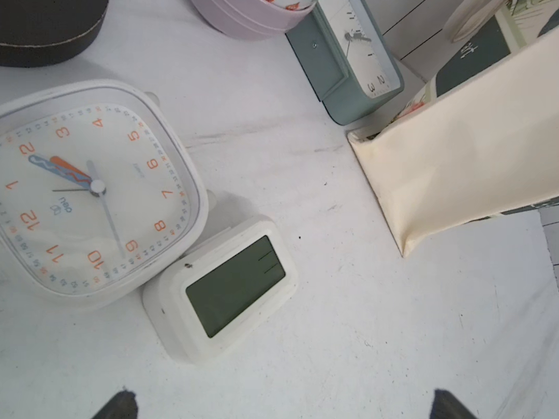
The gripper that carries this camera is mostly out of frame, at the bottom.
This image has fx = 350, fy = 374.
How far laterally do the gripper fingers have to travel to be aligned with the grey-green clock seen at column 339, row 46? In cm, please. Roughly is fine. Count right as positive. 6
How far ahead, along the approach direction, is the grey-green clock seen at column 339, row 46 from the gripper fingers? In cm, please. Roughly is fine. 28
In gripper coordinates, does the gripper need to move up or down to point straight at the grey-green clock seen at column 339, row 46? up
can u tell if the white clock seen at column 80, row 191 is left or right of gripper left
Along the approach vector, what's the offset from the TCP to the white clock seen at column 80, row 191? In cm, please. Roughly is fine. 8
